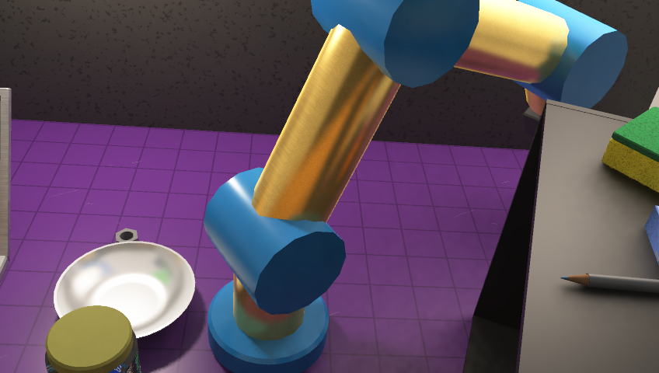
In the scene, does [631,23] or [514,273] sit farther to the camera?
[631,23]

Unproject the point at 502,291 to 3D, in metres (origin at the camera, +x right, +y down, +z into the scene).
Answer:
(0.196, 0.118, 0.742)

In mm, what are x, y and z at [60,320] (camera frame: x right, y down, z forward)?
(-233, 116, 566)

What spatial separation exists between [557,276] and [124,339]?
1.167ft

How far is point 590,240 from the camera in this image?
450 mm

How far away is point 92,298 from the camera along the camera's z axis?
2.447ft

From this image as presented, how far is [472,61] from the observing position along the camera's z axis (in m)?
0.619

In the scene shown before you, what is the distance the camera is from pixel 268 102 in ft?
3.351

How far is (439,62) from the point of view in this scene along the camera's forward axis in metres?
0.555

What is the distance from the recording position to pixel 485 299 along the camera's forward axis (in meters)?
0.757

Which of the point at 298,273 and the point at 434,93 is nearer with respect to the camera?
the point at 298,273

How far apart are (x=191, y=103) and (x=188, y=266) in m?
0.341

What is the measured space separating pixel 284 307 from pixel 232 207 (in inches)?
4.23

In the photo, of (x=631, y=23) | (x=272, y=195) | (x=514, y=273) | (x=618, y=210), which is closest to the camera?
(x=618, y=210)

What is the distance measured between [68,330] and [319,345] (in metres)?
0.257

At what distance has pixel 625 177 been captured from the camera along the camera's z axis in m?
0.517

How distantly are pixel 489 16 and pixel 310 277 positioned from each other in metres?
0.292

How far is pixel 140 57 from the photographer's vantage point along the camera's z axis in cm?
96.6

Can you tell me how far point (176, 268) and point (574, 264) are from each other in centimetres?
48.8

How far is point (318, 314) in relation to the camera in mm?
719

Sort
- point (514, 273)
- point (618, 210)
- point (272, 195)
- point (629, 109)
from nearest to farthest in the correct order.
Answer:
point (618, 210) < point (272, 195) < point (514, 273) < point (629, 109)

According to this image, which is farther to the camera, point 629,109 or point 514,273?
point 629,109

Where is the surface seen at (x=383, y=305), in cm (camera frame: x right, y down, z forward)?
(6.5, 14.3, 78.6)
